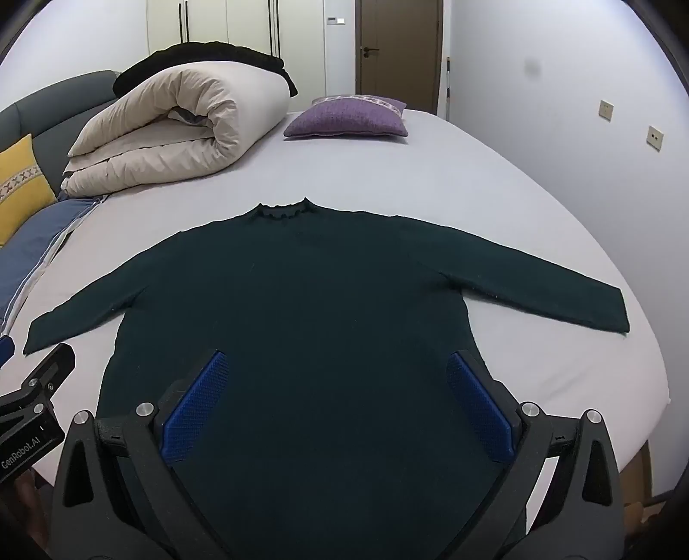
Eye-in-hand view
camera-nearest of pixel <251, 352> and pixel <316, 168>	Pixel <251, 352>
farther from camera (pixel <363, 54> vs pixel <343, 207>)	Pixel <363, 54>
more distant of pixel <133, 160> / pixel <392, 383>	Pixel <133, 160>
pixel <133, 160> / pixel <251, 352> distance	75cm
